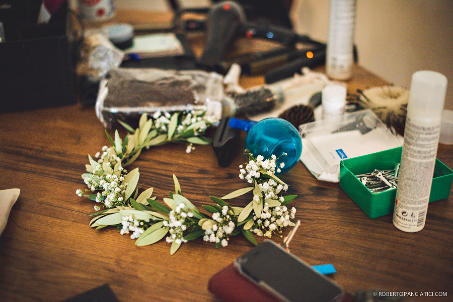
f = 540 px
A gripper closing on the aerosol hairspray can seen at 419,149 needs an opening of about 4 centimeters.
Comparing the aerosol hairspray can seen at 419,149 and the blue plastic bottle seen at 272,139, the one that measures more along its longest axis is the aerosol hairspray can.
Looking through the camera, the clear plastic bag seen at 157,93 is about 83 centimeters away.
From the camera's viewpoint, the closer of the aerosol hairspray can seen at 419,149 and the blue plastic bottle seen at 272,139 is the aerosol hairspray can.
